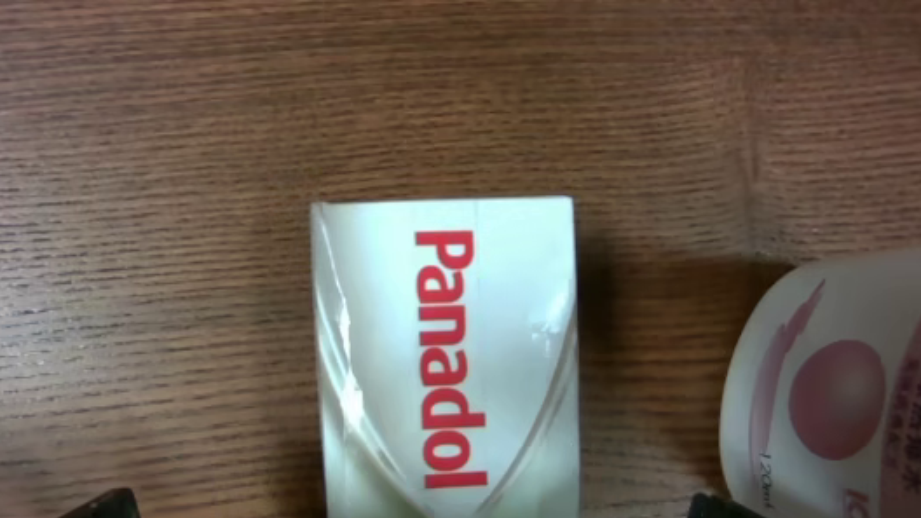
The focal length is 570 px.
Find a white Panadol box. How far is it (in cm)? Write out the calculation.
Location: (443, 272)
Edges: (322, 419), (578, 411)
Size in pixels = √((578 − 322)² + (419 − 411)²) = 256 px
Actual size ≈ 4.9 cm
Distance = focal length × actual size ÷ size in pixels = 570 × 4.9 ÷ 256 = 10.9 cm
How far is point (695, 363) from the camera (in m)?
0.136
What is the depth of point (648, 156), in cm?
13.8
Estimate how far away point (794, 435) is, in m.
0.105
